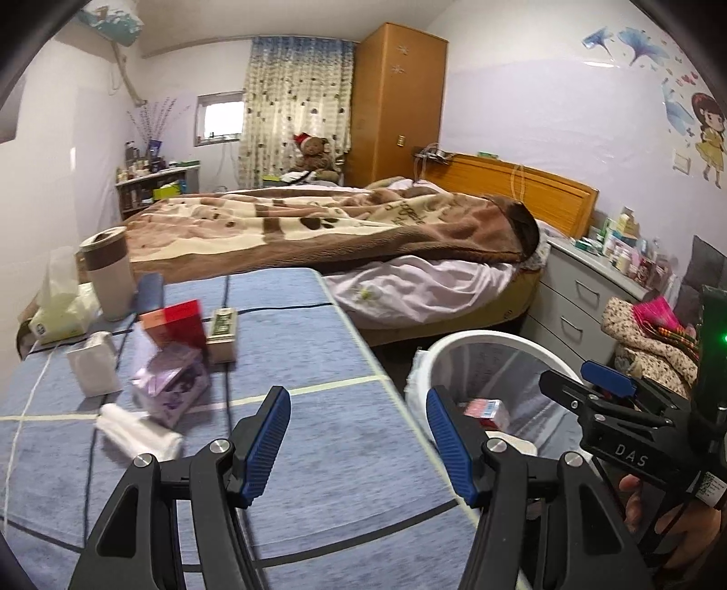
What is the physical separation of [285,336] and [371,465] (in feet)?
0.610

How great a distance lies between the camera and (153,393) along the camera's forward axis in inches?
6.89

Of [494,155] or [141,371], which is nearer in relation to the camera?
[141,371]

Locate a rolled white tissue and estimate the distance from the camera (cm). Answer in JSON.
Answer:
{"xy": [136, 433], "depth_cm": 16.6}

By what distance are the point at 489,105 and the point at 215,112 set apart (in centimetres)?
233.7

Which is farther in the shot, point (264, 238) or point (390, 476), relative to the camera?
point (264, 238)

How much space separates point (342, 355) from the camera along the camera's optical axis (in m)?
0.312

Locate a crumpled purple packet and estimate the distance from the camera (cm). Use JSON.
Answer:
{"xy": [170, 386], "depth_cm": 19.2}

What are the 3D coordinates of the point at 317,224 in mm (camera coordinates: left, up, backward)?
(147, 318, -910)

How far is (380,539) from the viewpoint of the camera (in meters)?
0.149

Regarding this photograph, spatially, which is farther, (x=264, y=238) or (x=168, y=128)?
(x=168, y=128)

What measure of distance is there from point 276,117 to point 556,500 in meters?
2.826

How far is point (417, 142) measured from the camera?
6.020ft

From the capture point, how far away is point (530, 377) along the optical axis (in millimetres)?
350

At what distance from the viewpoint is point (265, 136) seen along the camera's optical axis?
6.745 feet

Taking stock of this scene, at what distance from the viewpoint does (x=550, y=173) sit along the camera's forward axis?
3.216ft

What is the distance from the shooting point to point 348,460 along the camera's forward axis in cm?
20.6

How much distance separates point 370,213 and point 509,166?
0.905 metres

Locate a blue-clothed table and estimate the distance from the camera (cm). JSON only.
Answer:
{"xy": [317, 408], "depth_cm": 24.6}

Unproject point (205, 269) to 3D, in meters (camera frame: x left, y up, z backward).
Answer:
(0.359, 0.113, -0.570)

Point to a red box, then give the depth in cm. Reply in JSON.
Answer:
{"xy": [180, 325], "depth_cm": 20.9}

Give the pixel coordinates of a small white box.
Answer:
(92,363)
